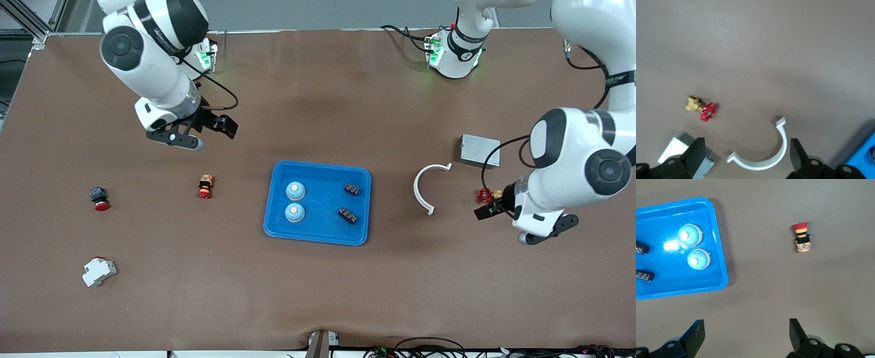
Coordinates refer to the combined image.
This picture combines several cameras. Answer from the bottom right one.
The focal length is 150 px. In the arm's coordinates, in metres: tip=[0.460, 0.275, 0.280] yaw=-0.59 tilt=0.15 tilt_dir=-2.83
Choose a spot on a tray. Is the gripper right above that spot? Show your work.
Tray: at (673, 281)
Going straight down, the gripper lands at: (760, 266)
Error right in the image: about -0.288 m
Error up in the image: about -0.052 m
Image right, in the arm's axes = (cos(yaw), sin(yaw)) = (cos(-0.59), sin(-0.59)) = (0.831, -0.556)
Image up, in the arm's axes = (-sin(yaw), cos(yaw)) = (0.556, 0.831)
Move = error right * image right + error up * image up = -0.288 * (0.831, -0.556) + (-0.052) * (0.556, 0.831) = (-0.268, 0.117) m
New position = tip + move = (0.460, 0.275) + (-0.268, 0.117) = (0.192, 0.392) m
Length of the move = sqrt((-0.268)^2 + 0.117^2) = 0.292 m
Lined up (within 0.02 m)? 0.292 >= 0.02, so no
